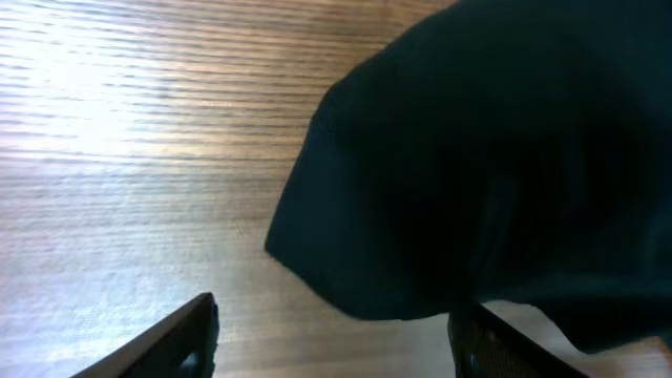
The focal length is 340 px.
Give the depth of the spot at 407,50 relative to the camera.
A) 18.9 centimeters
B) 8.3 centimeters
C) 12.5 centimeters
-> C
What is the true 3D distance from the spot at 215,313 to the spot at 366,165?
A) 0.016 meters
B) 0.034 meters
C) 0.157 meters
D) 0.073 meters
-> D
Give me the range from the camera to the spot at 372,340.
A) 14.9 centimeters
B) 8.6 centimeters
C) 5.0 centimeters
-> A
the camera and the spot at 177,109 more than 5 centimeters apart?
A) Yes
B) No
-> A
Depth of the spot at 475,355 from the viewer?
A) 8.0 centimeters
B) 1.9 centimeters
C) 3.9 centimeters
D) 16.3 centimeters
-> A
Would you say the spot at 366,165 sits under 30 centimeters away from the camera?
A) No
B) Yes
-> B
